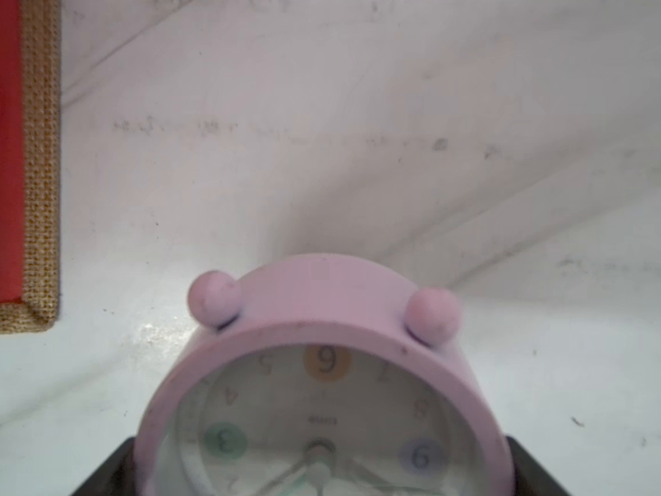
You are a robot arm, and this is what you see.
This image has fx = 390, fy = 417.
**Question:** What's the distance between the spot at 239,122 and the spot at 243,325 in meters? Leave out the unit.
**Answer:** 0.087

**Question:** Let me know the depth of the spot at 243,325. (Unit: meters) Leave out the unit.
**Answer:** 0.075

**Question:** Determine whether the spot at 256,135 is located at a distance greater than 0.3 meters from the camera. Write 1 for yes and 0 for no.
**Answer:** 0

